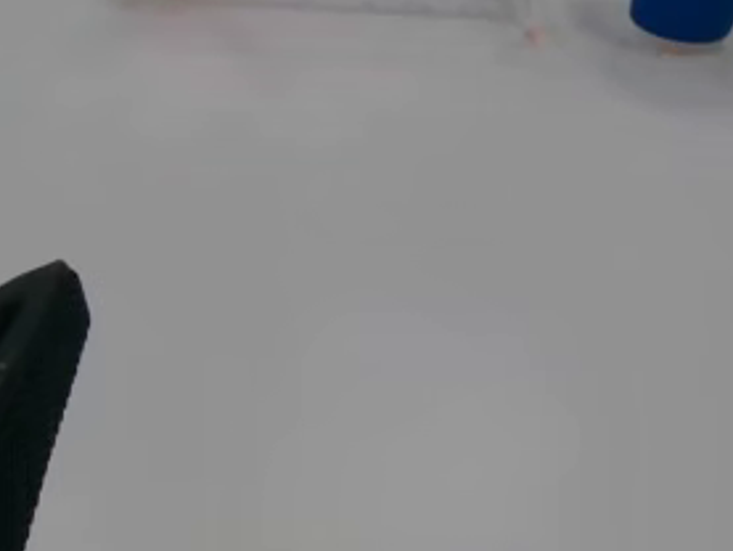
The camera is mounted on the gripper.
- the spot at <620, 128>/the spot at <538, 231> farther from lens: The spot at <620, 128>.
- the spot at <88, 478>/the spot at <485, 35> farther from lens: The spot at <485, 35>.
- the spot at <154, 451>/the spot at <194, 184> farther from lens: The spot at <194, 184>.
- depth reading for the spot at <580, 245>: 36.6 centimeters.
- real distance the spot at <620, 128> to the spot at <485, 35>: 11.2 centimeters.
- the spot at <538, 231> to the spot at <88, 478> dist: 21.0 centimeters.
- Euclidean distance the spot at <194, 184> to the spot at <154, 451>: 14.8 centimeters.
